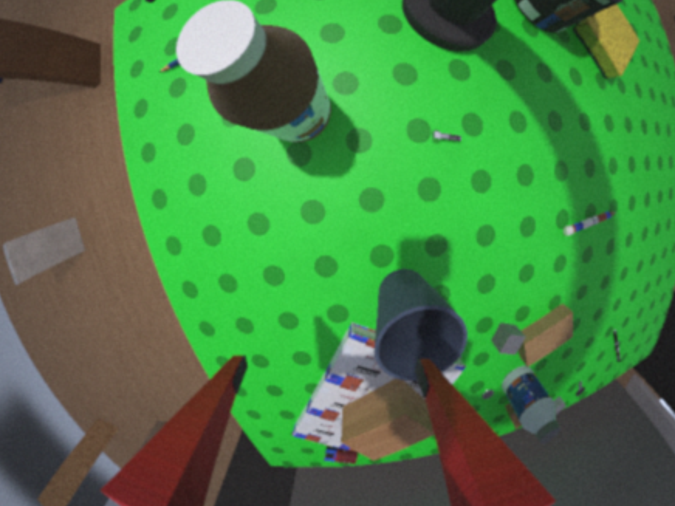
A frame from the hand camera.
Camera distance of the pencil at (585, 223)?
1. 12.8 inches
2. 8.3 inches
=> 2
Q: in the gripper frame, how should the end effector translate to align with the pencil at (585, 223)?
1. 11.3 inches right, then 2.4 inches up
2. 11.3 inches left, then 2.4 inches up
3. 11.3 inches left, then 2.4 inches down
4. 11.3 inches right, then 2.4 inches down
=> 1
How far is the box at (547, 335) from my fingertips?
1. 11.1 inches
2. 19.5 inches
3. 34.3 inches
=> 1
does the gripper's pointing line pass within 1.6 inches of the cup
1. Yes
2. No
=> 2
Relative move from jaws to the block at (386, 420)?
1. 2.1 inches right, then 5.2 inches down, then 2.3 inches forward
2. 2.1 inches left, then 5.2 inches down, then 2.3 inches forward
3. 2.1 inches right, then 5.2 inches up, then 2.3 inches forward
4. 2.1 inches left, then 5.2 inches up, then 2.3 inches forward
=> 1
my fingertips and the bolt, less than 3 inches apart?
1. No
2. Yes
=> 1
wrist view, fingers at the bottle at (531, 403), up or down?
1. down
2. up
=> 1
